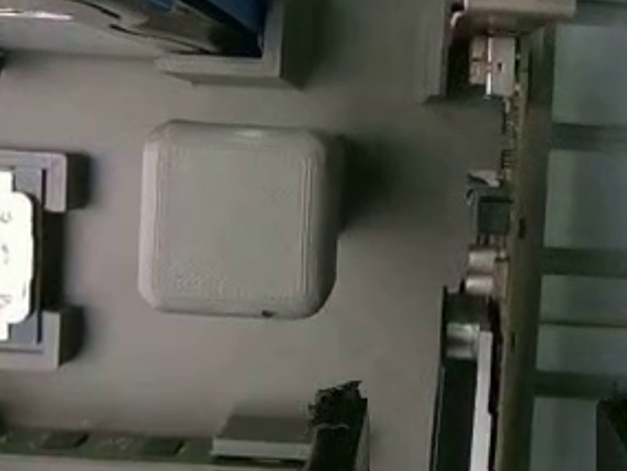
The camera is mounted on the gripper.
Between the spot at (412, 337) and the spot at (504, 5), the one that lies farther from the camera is the spot at (412, 337).
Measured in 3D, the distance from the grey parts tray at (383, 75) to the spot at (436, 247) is 56 mm.
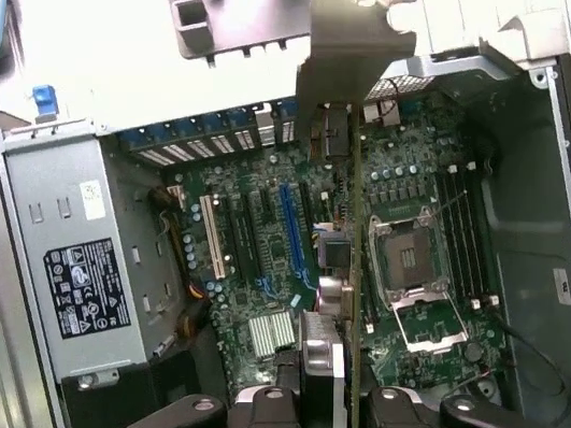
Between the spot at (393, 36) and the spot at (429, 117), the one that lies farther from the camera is the spot at (429, 117).
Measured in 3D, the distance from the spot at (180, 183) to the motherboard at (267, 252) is 116 mm.
